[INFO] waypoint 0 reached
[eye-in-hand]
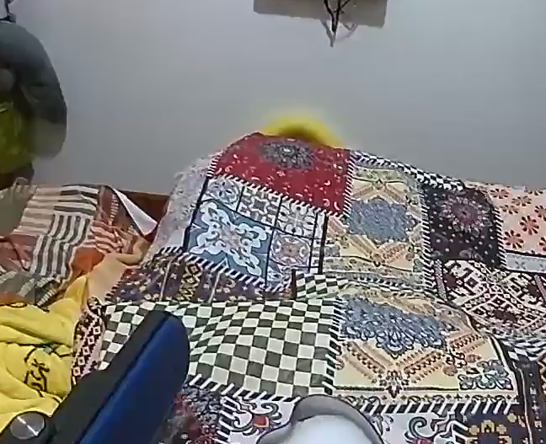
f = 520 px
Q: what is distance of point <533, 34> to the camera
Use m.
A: 1.41
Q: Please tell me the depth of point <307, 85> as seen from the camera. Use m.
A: 1.60
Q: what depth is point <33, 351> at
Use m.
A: 0.55
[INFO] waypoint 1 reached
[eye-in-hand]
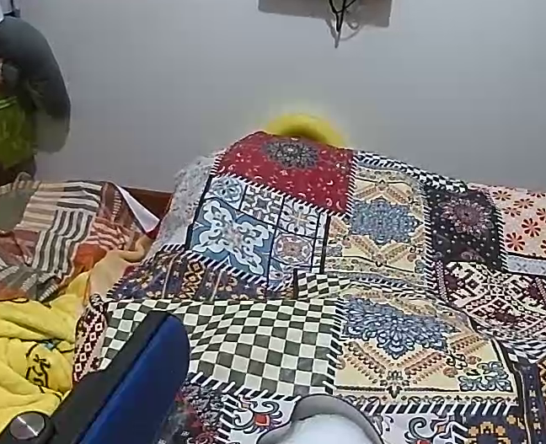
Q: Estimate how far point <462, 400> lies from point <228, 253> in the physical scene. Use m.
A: 0.41
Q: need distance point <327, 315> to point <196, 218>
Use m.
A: 0.32
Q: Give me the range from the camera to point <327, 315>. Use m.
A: 0.54
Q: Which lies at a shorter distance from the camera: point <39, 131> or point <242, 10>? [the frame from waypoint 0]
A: point <242, 10>
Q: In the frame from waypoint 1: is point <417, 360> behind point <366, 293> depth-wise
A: No.
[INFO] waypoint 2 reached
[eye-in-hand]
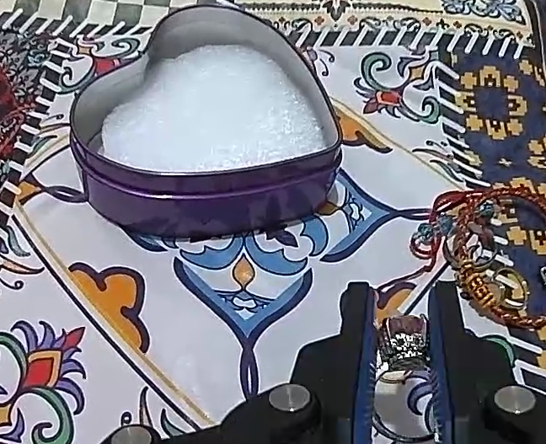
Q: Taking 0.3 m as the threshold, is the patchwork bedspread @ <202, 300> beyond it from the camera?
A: No.
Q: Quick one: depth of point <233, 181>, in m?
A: 0.17
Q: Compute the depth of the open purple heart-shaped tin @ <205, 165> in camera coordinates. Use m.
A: 0.18
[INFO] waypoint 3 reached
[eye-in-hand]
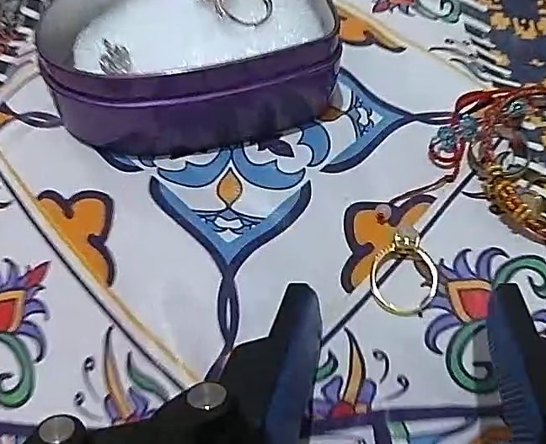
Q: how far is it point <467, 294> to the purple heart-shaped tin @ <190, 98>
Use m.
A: 0.10
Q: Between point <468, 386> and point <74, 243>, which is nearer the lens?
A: point <468, 386>
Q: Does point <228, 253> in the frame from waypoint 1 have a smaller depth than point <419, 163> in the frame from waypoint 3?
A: No.
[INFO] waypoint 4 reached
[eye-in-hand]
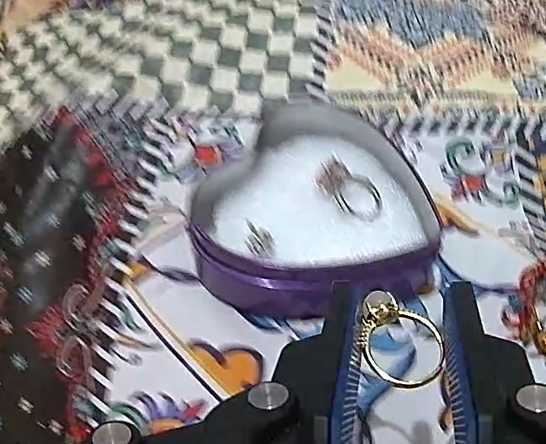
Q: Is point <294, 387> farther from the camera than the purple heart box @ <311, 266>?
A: No.
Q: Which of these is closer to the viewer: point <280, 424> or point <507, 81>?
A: point <280, 424>
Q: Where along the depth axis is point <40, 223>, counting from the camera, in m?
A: 0.25
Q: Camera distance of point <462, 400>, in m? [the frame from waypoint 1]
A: 0.42
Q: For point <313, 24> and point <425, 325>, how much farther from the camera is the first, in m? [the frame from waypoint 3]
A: 0.02
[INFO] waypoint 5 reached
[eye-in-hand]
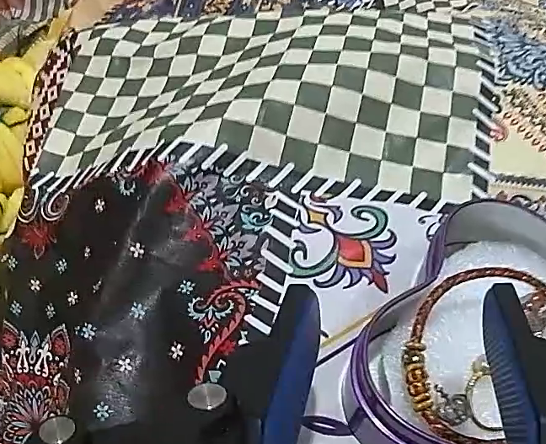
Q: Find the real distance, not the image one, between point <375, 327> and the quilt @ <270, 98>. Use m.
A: 0.12
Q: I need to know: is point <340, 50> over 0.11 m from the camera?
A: Yes.
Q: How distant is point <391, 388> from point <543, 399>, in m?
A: 0.08
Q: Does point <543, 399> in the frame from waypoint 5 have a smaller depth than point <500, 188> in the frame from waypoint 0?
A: Yes.
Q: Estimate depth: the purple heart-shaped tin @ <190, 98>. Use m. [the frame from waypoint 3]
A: 0.15
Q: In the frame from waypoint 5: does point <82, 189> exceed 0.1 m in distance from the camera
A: Yes.
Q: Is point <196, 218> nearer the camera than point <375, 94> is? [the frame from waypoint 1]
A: Yes.
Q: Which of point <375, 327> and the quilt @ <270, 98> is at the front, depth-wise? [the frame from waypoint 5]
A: point <375, 327>
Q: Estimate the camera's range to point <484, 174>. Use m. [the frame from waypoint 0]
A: 1.63
